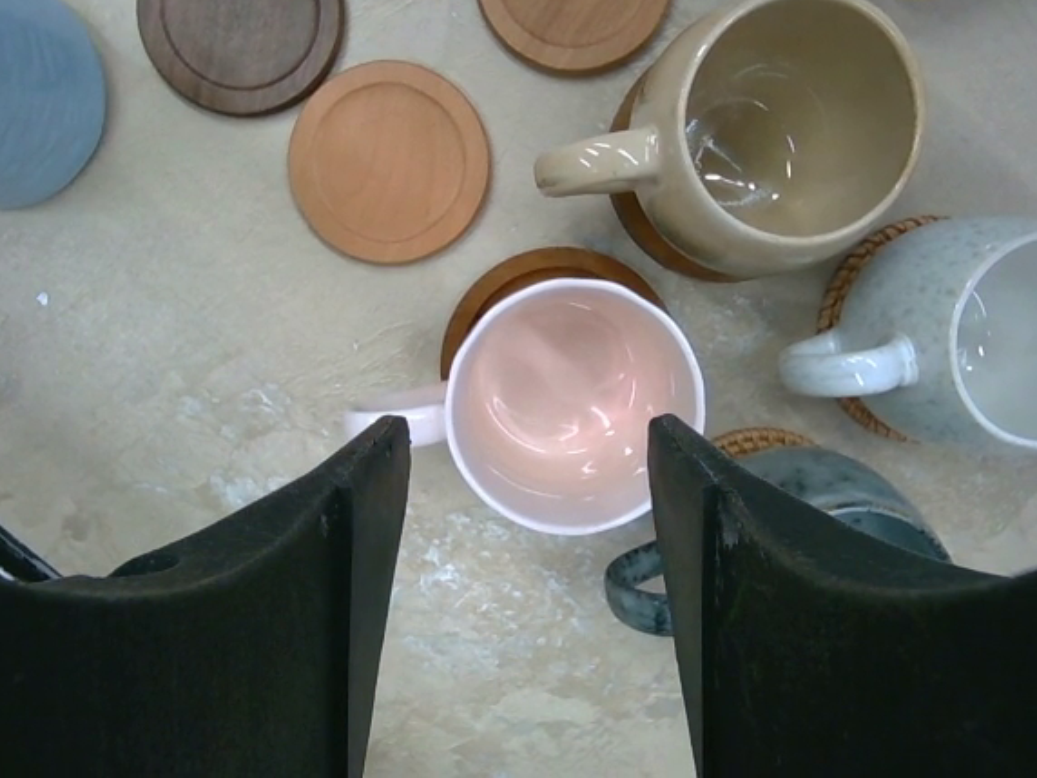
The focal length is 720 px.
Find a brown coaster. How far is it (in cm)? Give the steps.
Location: (238, 2)
Opposite edges: (138, 11), (341, 11)
Apparent size = 341 - 138 = 203 px
Actual size: about 8.9 cm
Distance = focal length * actual size / apparent size = 720 * 8.9 / 203 = 31.6 cm
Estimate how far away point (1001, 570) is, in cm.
35.5
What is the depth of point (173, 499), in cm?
33.5
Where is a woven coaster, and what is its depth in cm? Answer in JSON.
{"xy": [838, 292], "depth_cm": 33.0}
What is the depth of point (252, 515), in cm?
9.3
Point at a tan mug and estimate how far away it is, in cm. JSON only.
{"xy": [769, 144], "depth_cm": 31.0}
